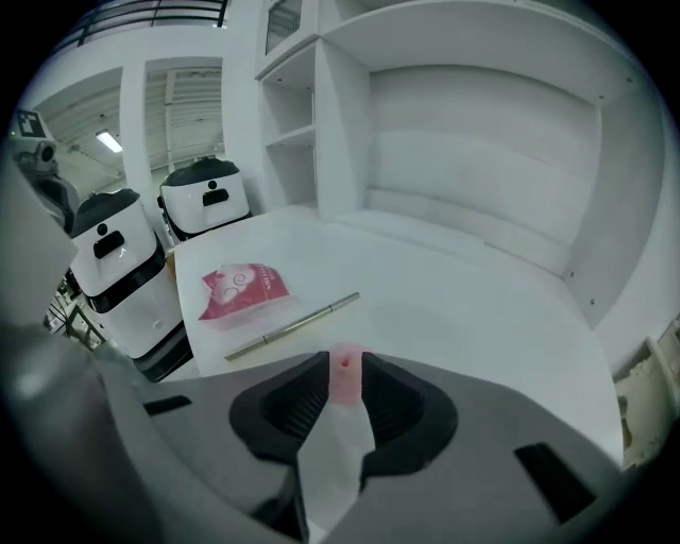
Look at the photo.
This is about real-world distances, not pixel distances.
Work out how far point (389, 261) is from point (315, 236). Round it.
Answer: 7 inches
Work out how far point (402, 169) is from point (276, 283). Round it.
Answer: 20 inches
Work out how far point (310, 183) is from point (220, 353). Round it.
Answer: 28 inches
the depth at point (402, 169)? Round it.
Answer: 18 inches
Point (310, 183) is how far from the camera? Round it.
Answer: 26 inches
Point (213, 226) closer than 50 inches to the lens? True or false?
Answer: true
